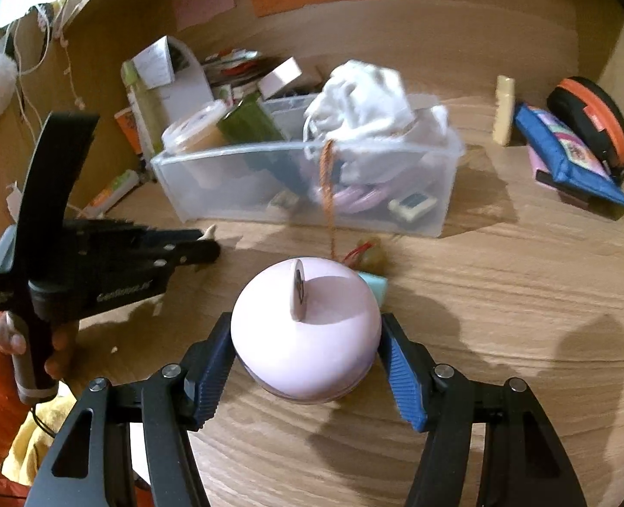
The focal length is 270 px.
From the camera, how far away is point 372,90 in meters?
0.145

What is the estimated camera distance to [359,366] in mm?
88

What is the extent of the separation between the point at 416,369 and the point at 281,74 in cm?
38.6

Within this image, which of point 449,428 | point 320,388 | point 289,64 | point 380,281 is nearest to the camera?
point 449,428

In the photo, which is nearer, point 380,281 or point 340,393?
point 340,393

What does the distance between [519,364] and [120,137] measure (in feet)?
2.048

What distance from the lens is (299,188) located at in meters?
0.194

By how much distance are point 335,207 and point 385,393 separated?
0.438 ft

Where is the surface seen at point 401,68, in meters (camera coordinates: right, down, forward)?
(0.134, -0.274, 0.311)

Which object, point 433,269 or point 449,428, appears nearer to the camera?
point 449,428

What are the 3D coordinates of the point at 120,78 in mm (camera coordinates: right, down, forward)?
(-369, -340, 331)

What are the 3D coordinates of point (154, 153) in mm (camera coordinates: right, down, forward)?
(-268, -172, 376)

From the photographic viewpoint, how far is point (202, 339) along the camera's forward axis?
157 millimetres

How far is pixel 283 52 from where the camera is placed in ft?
1.147

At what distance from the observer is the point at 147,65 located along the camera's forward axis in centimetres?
26.6

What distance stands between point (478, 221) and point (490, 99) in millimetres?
256

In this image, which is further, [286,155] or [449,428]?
[286,155]

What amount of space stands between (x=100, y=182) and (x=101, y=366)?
0.388m

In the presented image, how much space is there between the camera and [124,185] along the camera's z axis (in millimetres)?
353

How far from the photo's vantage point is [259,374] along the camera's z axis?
0.087 m

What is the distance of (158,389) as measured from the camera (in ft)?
0.201

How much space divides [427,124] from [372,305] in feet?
0.450

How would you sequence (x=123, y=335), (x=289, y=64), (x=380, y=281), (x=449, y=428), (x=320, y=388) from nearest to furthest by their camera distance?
1. (x=449, y=428)
2. (x=320, y=388)
3. (x=380, y=281)
4. (x=123, y=335)
5. (x=289, y=64)
